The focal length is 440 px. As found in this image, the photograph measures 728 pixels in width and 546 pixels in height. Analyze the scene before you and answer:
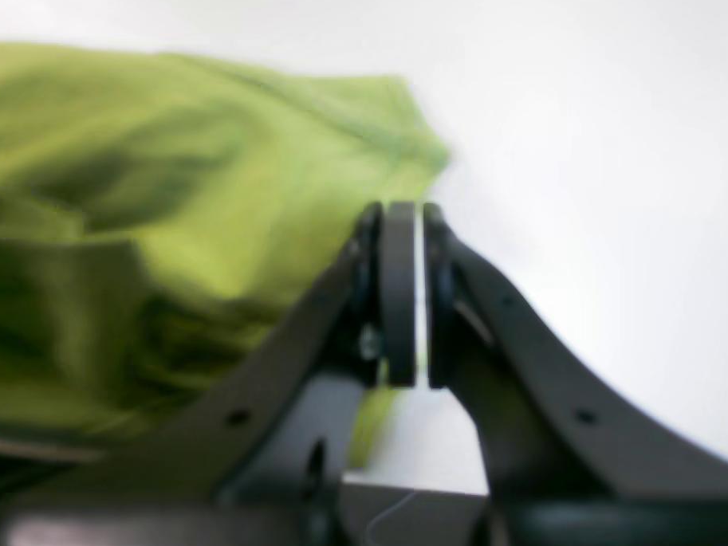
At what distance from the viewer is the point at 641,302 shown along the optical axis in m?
0.19

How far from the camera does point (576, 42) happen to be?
0.676 ft

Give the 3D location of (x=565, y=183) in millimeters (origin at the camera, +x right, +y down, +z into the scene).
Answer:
(96, -42, 198)

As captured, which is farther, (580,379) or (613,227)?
(613,227)

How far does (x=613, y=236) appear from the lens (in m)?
0.19

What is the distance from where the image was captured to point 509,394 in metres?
0.07

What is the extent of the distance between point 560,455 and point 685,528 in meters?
0.02

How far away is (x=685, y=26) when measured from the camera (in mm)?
205

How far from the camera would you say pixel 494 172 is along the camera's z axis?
7.84 inches

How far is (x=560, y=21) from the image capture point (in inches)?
8.18

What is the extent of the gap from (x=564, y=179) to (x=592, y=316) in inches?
2.59

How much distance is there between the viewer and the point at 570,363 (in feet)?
0.21

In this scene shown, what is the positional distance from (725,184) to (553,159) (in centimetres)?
8.7

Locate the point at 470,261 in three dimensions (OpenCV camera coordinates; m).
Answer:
(0.023, -0.002, 0.092)

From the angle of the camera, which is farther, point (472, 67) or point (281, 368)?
point (472, 67)

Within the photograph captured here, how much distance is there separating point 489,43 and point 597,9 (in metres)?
0.06

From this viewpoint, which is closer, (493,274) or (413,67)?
(493,274)
